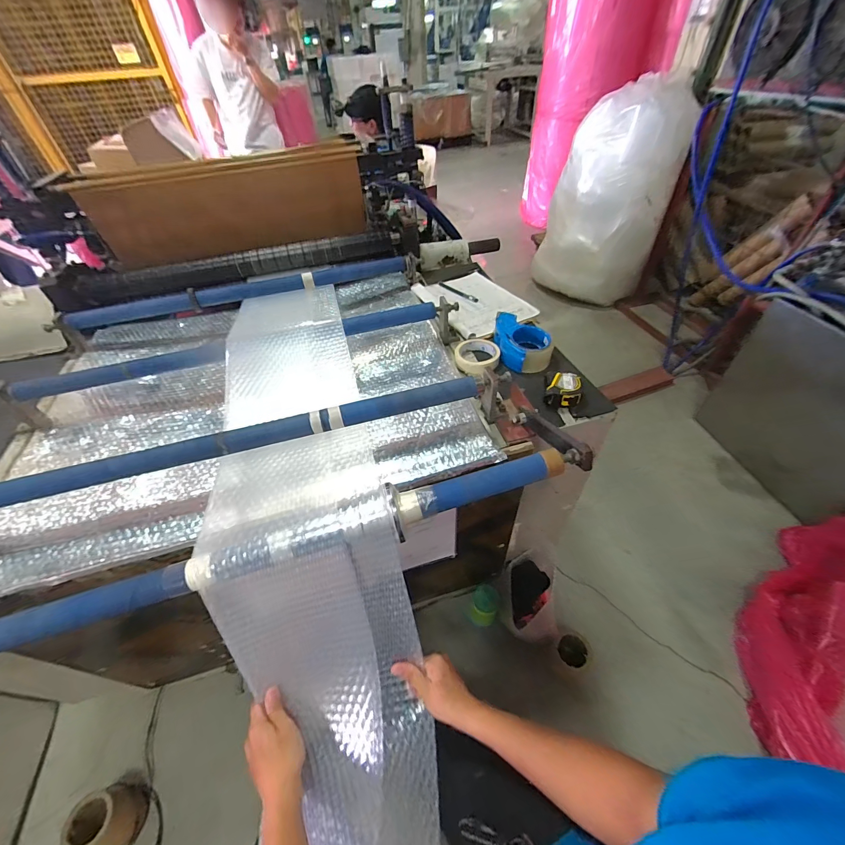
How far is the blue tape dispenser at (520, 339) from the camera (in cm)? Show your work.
Opposite edges: (514, 315), (514, 372)
Physical size ~ 12.5 cm
Size in pixels = 372 - 315 = 57 px
Focal length ~ 370 px
Depth = focal length * physical size / size in pixels = 370 * 12.5 / 57 = 81.1 cm
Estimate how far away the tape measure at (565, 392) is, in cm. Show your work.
Opposite edges: (545, 390), (582, 390)
Physical size ~ 7.1 cm
Size in pixels = 582 - 545 = 37 px
Depth = focal length * physical size / size in pixels = 370 * 7.1 / 37 = 71.0 cm
